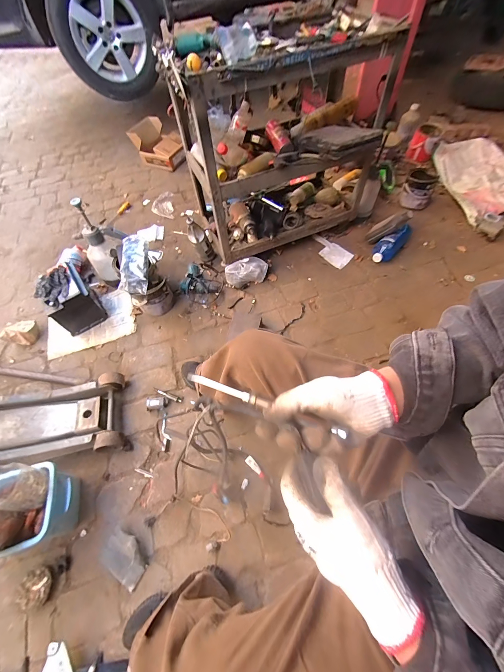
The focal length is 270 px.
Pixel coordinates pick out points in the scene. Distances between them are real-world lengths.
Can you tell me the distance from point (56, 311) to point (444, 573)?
4.027 feet

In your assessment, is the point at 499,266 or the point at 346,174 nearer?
the point at 499,266

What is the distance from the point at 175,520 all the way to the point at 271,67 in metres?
1.273

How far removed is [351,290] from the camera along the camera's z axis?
121.0cm

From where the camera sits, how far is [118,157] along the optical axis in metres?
1.707

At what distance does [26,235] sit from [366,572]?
189.7 cm

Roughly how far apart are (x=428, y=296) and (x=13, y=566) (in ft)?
5.587

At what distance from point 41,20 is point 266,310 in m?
1.668

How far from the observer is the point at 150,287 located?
1.104 meters

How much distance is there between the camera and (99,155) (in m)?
1.758

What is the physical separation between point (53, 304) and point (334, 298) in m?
1.123

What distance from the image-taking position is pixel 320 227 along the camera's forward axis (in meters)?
1.252

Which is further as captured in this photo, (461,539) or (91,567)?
(91,567)

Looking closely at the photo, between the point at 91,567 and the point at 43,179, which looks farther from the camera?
the point at 43,179

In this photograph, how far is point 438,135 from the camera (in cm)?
167.5

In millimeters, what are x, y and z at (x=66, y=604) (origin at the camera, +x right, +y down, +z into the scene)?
(-491, 713, 724)

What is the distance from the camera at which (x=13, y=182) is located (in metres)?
1.705

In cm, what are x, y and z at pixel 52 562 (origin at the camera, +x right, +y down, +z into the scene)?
(-55.6, 63.3, 76.1)

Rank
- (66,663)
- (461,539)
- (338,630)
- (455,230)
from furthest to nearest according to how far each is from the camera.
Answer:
(455,230) > (66,663) > (338,630) > (461,539)

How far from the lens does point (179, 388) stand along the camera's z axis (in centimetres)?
101.8

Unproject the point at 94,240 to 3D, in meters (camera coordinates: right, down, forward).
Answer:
(-0.642, -0.390, 1.114)

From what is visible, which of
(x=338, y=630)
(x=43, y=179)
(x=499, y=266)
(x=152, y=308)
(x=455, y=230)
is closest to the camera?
(x=338, y=630)

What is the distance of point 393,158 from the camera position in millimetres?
1716
